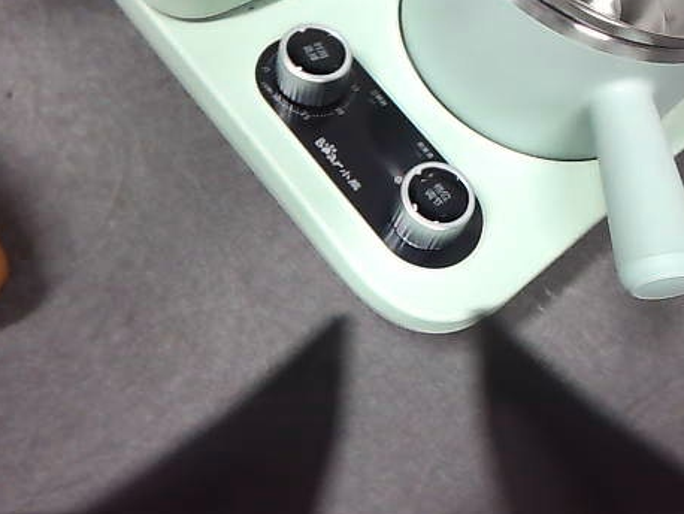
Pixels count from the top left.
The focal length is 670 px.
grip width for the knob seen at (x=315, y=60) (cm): 3
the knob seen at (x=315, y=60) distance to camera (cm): 30
